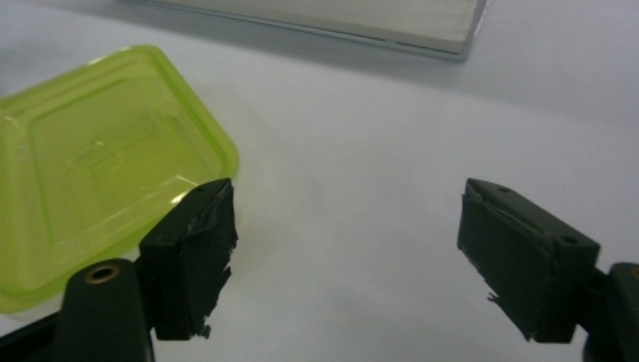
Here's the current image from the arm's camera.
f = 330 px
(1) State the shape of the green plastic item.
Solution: rectangular with rounded corners
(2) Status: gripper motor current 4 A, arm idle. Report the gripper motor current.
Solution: The gripper motor current is 4 A.
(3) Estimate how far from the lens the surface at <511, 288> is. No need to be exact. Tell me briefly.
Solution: The surface at <511, 288> sits about 75mm away.
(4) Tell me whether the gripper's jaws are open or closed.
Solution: open
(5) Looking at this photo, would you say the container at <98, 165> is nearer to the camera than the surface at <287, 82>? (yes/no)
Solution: yes
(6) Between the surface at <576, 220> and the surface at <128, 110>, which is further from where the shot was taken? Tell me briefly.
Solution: The surface at <128, 110> is the farther one.
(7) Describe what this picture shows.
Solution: Two worn black gripper jaws are held apart over a white surface, with a translucent green plastic lid or container on the left and part of a pale, flat object at the top.
